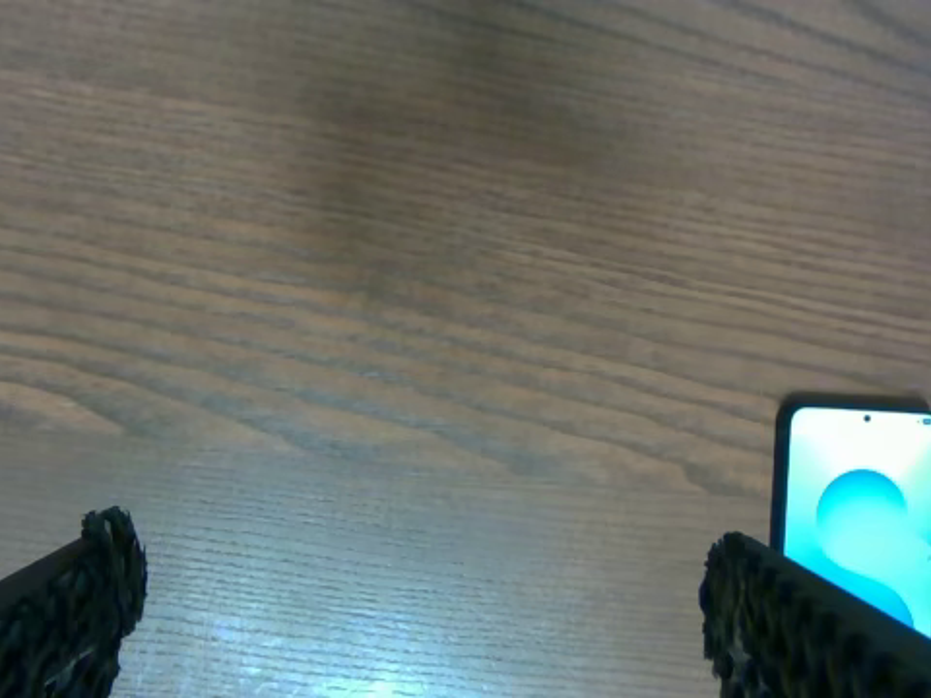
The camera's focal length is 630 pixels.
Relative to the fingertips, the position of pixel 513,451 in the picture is higher.
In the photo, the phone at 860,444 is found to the right of the gripper.
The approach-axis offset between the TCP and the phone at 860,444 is 16 centimeters.
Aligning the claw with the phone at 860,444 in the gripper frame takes 19 centimeters to the right and 9 centimeters down.
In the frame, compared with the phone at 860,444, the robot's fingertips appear lower.
